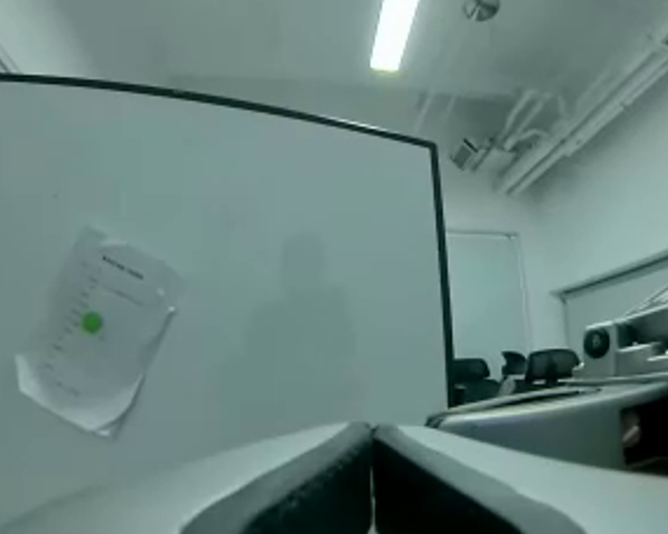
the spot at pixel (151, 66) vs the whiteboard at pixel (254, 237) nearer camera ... The whiteboard at pixel (254, 237)
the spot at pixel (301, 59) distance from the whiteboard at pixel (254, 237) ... 264 cm
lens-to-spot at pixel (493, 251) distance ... 292 cm
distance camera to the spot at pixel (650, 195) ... 189 cm
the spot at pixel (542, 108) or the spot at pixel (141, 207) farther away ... The spot at pixel (542, 108)
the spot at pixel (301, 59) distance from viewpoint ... 265 cm
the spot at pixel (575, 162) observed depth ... 258 cm
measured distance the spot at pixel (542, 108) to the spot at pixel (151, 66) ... 332 cm
